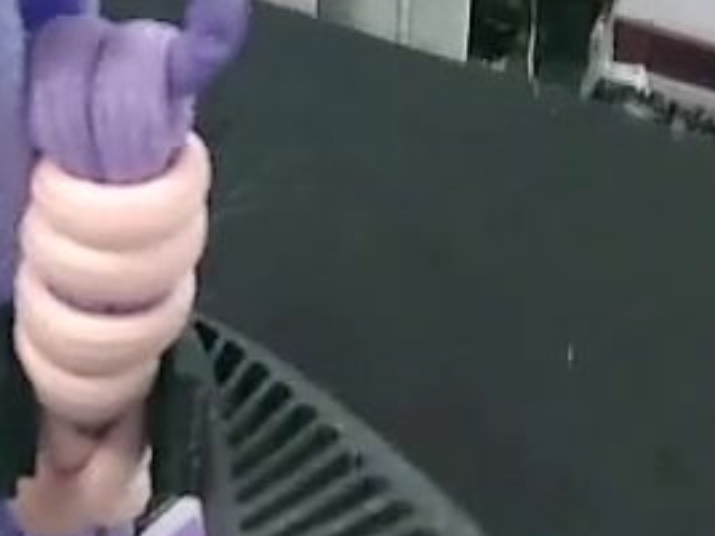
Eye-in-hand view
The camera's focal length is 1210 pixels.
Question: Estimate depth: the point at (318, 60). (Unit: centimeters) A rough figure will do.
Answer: 38 centimeters

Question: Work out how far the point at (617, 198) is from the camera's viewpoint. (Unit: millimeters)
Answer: 365 millimeters

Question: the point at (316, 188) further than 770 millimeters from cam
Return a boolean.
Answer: false

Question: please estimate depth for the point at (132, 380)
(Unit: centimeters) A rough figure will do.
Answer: 12 centimeters

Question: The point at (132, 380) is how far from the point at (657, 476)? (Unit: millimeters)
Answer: 205 millimeters

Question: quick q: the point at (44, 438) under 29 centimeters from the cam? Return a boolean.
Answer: true

